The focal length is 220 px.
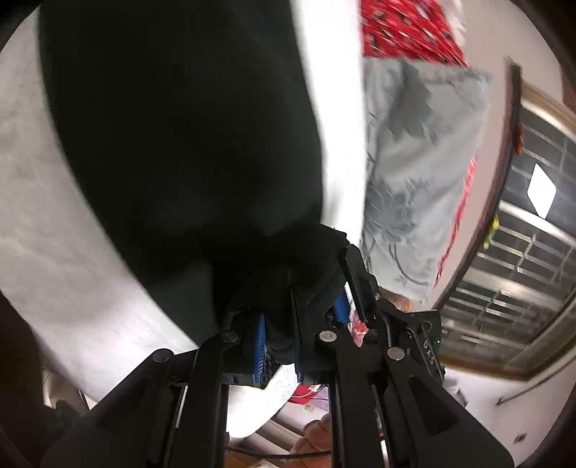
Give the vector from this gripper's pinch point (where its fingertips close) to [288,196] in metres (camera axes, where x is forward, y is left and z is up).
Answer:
(0.023, -0.007, 0.063)

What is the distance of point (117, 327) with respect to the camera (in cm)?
7.9

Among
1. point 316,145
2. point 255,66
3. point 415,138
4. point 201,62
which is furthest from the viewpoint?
point 415,138

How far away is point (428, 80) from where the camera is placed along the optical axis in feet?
0.848

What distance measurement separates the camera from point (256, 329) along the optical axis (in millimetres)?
86

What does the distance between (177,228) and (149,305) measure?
0.042 m

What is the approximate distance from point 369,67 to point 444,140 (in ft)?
0.647

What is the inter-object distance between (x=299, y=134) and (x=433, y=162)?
0.365m

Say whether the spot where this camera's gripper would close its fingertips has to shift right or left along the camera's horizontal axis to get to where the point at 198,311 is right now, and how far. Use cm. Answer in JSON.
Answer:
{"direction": "left", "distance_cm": 4.7}

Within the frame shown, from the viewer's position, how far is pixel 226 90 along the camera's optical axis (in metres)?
0.085

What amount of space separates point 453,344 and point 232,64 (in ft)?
8.194

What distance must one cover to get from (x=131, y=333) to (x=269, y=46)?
0.563 ft

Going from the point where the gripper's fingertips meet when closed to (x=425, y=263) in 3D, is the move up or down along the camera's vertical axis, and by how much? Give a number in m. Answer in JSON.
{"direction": "down", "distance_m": 0.038}

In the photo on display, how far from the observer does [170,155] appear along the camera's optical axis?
0.252ft

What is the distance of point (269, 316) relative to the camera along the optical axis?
0.105 m

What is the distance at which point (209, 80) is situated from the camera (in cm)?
7.5

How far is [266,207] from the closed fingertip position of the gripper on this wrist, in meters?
0.054

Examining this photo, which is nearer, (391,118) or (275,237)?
(275,237)

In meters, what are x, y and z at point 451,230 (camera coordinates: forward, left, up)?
(0.434, -0.438, 0.015)

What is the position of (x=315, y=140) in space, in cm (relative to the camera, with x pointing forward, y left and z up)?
(16.7, -3.0, 7.8)

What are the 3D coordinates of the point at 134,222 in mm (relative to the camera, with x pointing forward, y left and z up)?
(74, 57, 6)

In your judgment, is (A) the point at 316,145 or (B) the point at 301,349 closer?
(B) the point at 301,349

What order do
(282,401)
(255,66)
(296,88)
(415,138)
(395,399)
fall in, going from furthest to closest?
(282,401) → (415,138) → (296,88) → (255,66) → (395,399)

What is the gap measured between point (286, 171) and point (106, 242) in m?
0.114

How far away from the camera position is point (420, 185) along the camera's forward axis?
0.392 metres

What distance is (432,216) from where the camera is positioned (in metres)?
0.416

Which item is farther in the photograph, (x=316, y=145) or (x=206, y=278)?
(x=316, y=145)
